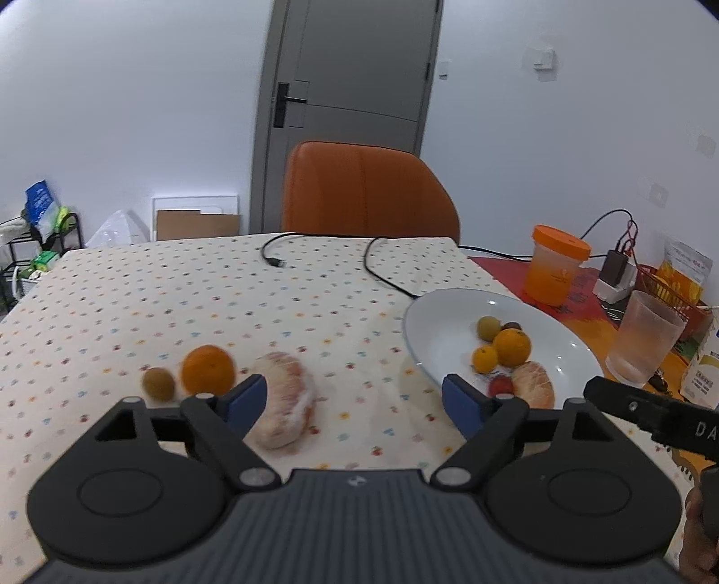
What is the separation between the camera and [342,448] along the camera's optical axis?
208mm

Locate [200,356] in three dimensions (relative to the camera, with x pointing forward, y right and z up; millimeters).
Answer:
(214, -109, -40)

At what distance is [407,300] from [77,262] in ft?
1.593

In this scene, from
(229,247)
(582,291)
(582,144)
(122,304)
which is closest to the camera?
(122,304)

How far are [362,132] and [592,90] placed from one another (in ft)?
3.839

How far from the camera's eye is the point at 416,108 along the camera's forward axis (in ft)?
5.205

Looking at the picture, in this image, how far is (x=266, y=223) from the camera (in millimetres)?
1686

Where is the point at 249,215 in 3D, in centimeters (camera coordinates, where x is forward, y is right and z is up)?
(163.5, -55.4, 43.6)

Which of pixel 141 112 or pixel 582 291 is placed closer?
pixel 582 291

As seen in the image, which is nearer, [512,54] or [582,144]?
[582,144]

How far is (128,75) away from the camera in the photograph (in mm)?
1063

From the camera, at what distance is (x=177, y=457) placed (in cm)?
5.9

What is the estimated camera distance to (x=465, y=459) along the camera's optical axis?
65 mm

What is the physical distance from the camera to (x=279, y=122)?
144.6 centimetres

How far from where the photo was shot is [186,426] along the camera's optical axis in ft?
0.269

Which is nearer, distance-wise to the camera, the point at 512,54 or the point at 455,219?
the point at 455,219

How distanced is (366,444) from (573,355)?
0.781 ft

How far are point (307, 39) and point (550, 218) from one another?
1.368 metres

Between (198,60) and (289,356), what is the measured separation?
165.0 cm

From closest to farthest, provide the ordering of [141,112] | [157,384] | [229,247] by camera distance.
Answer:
1. [157,384]
2. [229,247]
3. [141,112]

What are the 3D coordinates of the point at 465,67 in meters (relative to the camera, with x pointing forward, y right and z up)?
(1.231, 0.513, 1.093)

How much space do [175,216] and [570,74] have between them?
177.8 centimetres

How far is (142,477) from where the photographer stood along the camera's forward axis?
0.051 m
